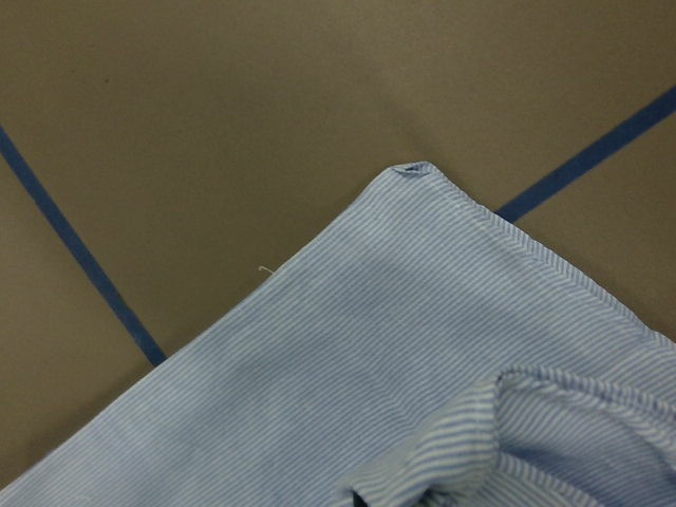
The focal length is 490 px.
**From where this photo was taken, how far away is the spot at pixel (639, 220)? Answer in inches. Digits only.**
9.1

**Camera distance of the spot at pixel (76, 280)? Answer in inches. Digits only.**
11.0

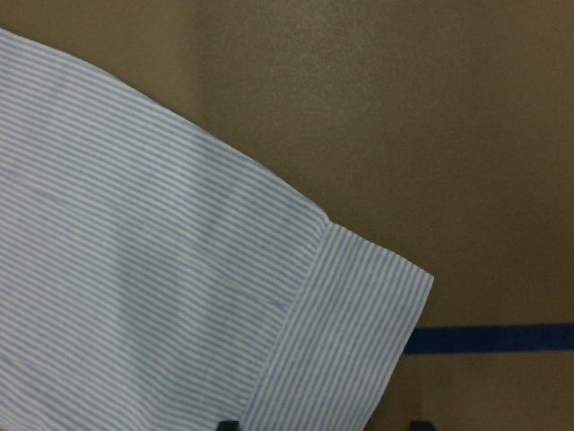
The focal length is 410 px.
**From where this photo was taken, how far away is the spot at pixel (466, 365)? Answer in inches. Digits only.**
6.1

**Camera distance of the spot at pixel (166, 391)? Answer in inches. Digits only.**
5.9

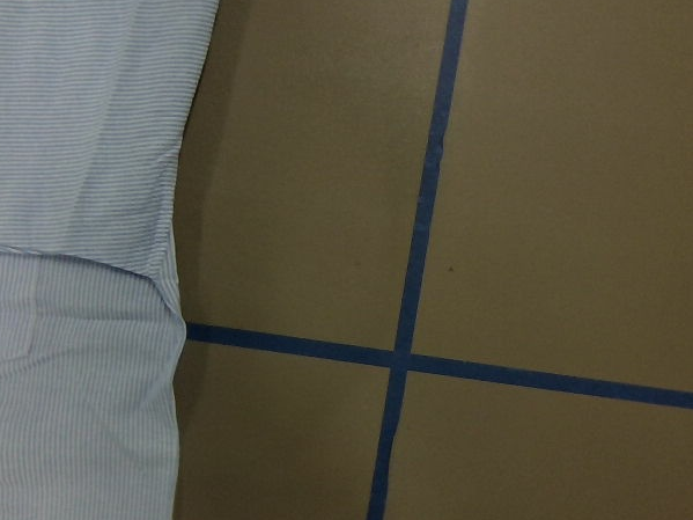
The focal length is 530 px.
**From where this photo was taken, how far away is the spot at pixel (27, 272)? Answer in inches. Digits only.**
11.7

**Camera distance of the spot at pixel (59, 477)? Answer in inches. Digits only.**
11.7

